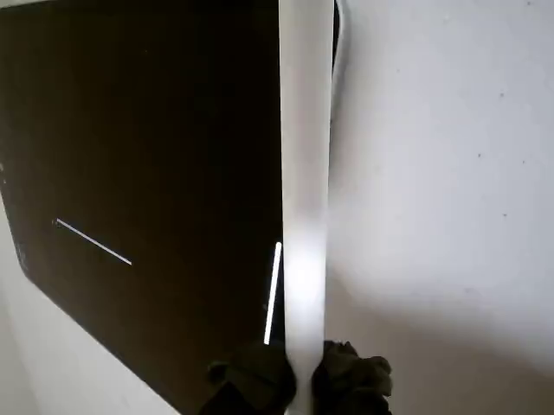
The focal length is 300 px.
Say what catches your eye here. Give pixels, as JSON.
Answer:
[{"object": "apple pencil", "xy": [305, 199]}]

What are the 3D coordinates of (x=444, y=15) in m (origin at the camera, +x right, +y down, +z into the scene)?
(0.060, -0.066, 0.093)

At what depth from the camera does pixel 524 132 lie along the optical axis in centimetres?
9.2

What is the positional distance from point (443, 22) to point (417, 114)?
28 mm

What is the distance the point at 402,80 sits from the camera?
0.105 meters

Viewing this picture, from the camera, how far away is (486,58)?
0.091 meters

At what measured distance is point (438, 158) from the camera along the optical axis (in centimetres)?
10.7

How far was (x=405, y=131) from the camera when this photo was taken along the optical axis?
11.0cm

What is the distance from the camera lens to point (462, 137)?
0.102 metres

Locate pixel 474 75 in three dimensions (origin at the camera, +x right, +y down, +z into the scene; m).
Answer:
(0.070, -0.048, 0.094)

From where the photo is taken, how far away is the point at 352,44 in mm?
110

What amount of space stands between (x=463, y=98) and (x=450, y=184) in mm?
28

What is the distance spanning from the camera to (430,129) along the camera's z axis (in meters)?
0.105

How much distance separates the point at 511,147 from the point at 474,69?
0.027 meters

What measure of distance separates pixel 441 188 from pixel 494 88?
34 millimetres
